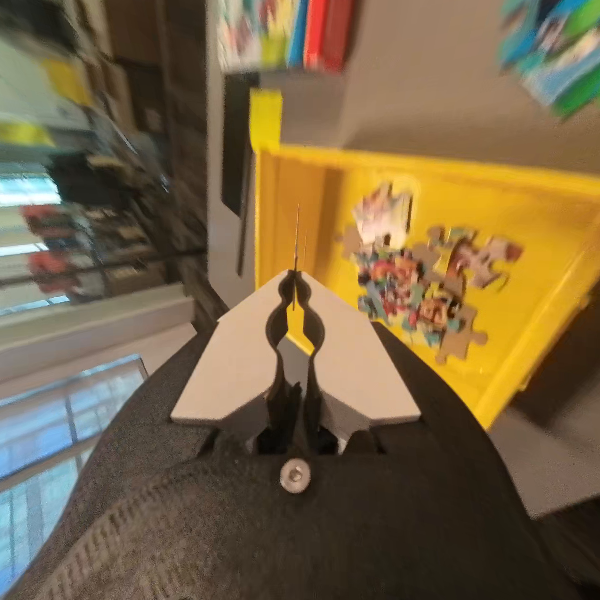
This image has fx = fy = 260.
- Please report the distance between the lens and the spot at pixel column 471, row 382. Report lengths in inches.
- 10.7 inches.
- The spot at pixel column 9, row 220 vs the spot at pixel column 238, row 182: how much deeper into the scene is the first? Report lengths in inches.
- 155.4 inches.
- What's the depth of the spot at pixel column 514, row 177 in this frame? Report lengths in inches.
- 5.3 inches.
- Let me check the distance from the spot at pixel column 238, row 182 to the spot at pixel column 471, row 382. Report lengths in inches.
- 19.8 inches.
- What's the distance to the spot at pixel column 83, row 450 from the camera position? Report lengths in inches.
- 90.9 inches.
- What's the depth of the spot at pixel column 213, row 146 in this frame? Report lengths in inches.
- 21.5 inches.
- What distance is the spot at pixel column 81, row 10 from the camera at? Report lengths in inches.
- 88.0 inches.
